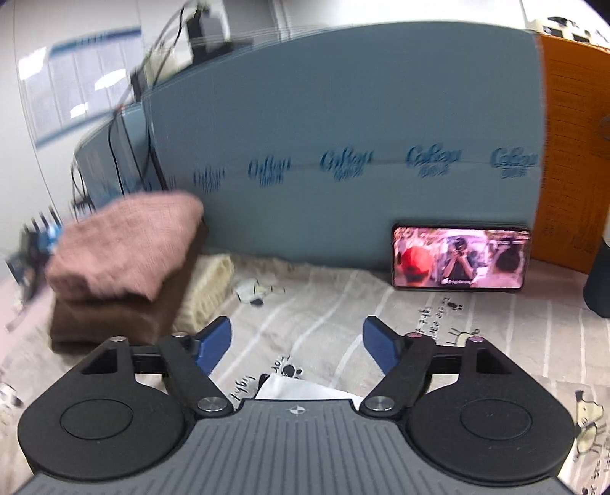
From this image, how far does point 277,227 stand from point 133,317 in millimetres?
201

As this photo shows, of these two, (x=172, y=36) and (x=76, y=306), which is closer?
(x=76, y=306)

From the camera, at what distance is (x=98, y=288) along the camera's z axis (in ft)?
0.864

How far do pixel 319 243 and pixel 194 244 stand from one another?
0.512ft

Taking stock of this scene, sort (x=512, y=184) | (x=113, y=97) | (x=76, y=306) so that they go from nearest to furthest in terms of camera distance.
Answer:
1. (x=512, y=184)
2. (x=76, y=306)
3. (x=113, y=97)

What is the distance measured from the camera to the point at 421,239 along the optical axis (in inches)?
10.91

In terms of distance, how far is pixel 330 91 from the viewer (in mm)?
241

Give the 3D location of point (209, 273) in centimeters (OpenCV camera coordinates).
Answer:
(-10.2, 2.4, 32.4)

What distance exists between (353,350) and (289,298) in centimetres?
10.8

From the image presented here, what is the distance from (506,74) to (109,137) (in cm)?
59.3

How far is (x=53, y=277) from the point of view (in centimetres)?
28.2

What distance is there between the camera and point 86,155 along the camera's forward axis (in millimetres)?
523

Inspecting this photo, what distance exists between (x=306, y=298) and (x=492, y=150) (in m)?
0.255

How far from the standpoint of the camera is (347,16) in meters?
2.690

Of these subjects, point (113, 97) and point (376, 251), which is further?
point (113, 97)

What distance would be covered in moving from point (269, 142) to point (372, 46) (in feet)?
0.492

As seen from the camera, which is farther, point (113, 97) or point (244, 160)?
point (113, 97)

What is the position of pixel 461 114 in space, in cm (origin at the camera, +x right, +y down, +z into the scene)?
(15.1, -12.8, 20.5)

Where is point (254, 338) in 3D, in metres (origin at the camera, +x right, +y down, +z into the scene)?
(-0.044, 0.089, 0.287)

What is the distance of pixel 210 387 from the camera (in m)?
0.063

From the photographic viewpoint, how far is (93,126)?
166.9 centimetres

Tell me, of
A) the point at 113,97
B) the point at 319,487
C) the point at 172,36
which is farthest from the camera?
the point at 113,97

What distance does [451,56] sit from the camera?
178mm
